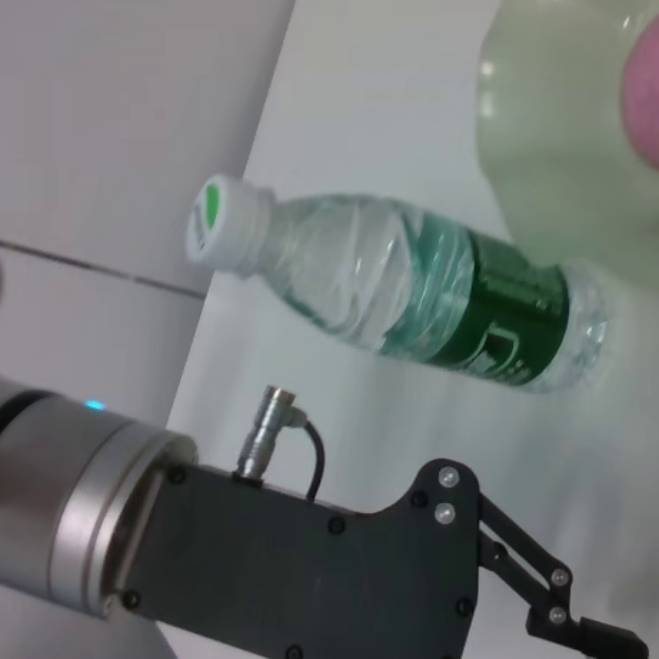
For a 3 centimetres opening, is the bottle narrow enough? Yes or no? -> no
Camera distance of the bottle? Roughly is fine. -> 32 centimetres
